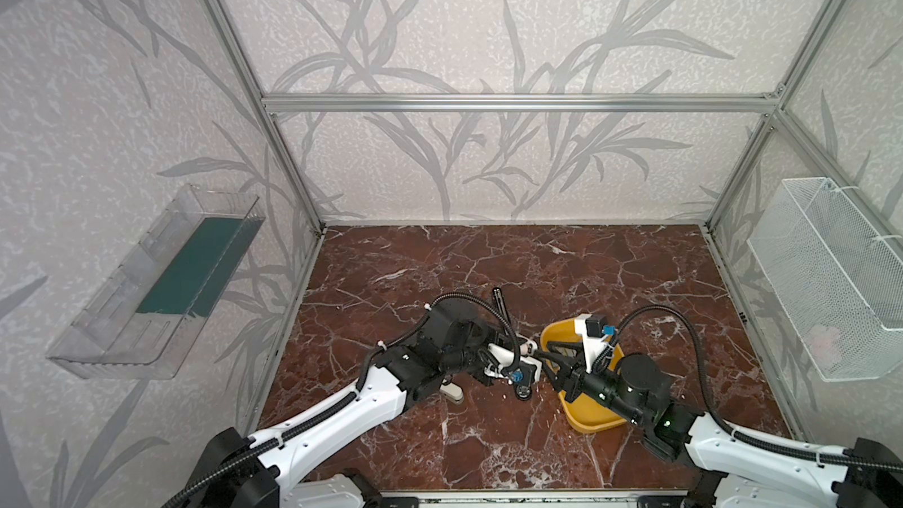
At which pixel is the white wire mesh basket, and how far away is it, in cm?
(844, 313), 79.4 cm
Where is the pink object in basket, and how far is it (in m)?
(823, 338), 0.750 m
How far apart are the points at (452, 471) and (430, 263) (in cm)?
53.5
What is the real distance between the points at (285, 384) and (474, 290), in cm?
48.3
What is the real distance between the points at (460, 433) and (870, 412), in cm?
77.2
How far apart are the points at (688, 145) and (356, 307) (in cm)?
95.8
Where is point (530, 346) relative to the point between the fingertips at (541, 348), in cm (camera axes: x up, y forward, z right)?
0.2, 0.6, -2.0
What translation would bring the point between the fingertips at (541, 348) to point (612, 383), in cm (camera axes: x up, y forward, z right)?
-3.7, -9.5, 10.6
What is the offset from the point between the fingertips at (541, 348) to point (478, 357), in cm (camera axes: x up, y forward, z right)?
0.6, -9.5, -11.2
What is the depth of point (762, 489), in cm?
59.2
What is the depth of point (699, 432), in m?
0.58
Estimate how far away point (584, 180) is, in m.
1.17
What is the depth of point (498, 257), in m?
1.17
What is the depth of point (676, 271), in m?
1.14
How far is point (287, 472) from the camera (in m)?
0.43
